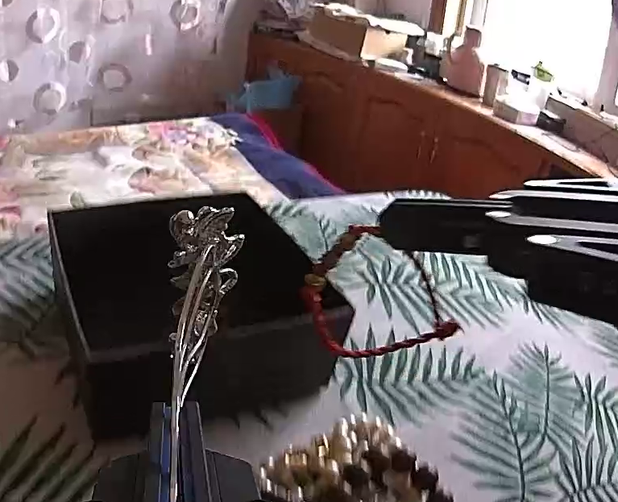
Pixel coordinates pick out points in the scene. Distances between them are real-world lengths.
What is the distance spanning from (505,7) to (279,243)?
1.982m

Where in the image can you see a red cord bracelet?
[369, 300]

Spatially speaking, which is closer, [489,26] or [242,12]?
[489,26]

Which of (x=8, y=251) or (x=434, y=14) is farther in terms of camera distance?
(x=434, y=14)

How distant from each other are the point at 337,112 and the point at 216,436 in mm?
1781

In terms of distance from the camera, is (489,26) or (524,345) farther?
(489,26)

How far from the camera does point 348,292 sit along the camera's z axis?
1.153 ft

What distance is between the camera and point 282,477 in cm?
20.5

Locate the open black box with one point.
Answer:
(167, 295)

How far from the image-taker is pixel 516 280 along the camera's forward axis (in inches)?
16.94

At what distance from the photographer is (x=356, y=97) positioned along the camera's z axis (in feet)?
5.878

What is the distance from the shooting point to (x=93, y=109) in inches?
76.82

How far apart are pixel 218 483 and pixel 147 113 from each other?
2230 mm

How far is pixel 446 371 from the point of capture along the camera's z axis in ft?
0.985

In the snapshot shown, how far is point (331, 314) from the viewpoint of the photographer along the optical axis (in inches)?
8.98

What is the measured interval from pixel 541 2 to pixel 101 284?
197.0cm

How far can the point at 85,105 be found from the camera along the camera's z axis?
1.920 metres

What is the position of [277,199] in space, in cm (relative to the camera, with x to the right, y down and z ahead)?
(-7.1, -11.9, 115.3)

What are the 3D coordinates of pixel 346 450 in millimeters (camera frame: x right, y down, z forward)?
(21, 91, 217)
